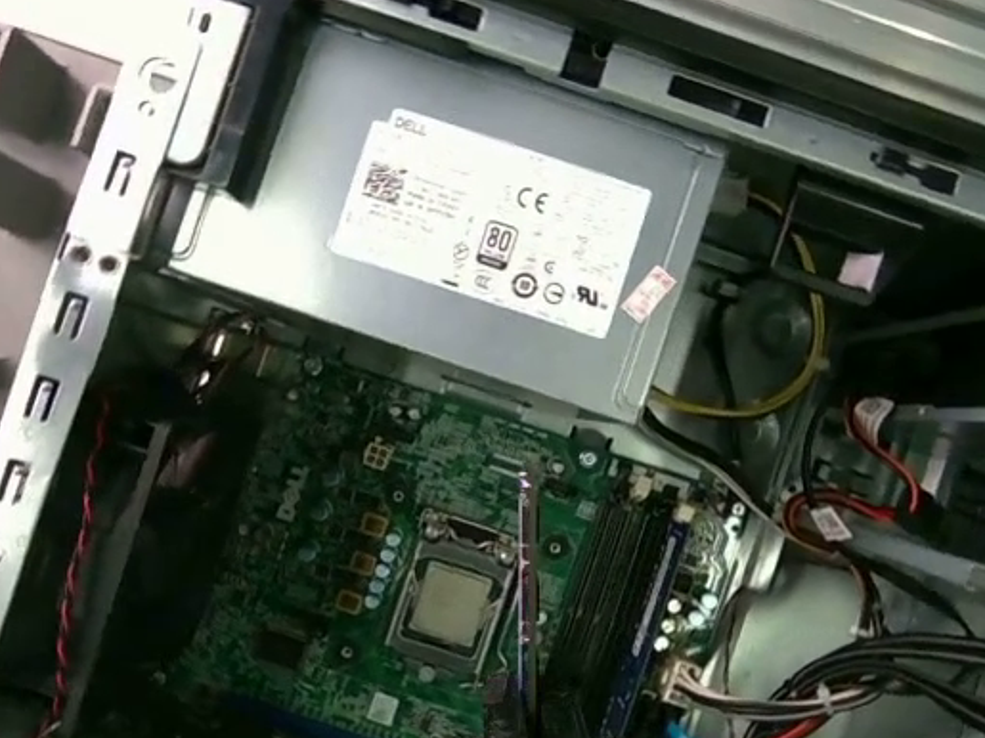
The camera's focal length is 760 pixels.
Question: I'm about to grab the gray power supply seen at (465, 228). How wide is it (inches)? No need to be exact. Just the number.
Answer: 3

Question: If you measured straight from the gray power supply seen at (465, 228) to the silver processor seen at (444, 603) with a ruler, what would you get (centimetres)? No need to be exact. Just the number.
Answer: 19

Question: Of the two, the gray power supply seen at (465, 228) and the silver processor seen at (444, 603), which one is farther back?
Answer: silver processor

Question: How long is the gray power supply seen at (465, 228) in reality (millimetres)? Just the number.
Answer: 115

